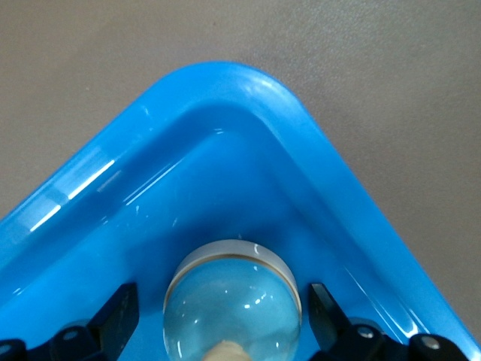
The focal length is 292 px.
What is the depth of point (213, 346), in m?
0.107
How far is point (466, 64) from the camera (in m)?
0.124
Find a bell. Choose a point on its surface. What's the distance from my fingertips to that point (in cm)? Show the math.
Where the fingertips would meet: at (222, 287), depth ≈ 16.4 cm
Bell: at (233, 301), depth ≈ 11.0 cm
Forward = object depth - fingertip depth = 11.0 - 16.4 = -5.4 cm
Right of the fingertips ≈ 0.7 cm
Down from the fingertips ≈ -1.4 cm
Straight-line distance = √(forward² + right² + down²) = √((-5.4)² + 0.7² + (-1.4)²) = 5.6 cm
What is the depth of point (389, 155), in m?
0.132
